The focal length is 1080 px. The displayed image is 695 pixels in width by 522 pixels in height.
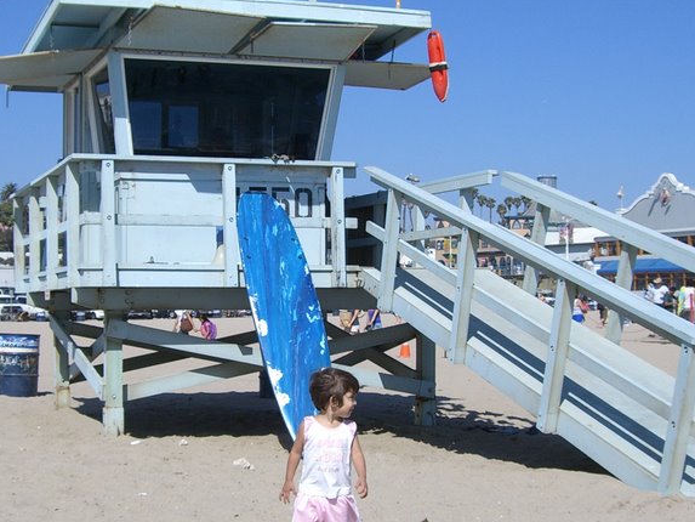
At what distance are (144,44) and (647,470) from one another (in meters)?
5.83

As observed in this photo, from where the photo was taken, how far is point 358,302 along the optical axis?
410 inches

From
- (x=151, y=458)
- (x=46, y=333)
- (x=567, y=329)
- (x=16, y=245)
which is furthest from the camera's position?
(x=46, y=333)

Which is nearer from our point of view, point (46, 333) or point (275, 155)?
point (275, 155)

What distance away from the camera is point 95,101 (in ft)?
35.6

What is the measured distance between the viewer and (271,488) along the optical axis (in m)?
8.13

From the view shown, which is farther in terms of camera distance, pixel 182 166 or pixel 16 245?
pixel 16 245

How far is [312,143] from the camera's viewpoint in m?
10.8

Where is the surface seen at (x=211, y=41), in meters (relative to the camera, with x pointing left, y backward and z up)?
(1.26, -9.99, 2.04)

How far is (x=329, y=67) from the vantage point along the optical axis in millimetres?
10622

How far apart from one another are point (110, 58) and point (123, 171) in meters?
1.21

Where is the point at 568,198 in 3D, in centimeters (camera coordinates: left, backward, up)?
(-197, -961, 56)

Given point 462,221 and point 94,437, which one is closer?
point 462,221

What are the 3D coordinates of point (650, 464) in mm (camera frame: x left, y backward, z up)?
(-2076, -7391, -1390)

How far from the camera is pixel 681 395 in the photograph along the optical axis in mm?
6846

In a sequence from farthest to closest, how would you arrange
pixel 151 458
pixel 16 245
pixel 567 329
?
pixel 16 245, pixel 151 458, pixel 567 329

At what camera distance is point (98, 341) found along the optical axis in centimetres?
1105

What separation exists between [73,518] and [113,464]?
1.96 meters

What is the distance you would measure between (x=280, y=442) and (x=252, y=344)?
1013mm

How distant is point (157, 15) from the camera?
927 centimetres

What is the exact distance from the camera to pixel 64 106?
12.7m

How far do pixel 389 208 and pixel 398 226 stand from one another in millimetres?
179

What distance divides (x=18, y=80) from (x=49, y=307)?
2689 millimetres
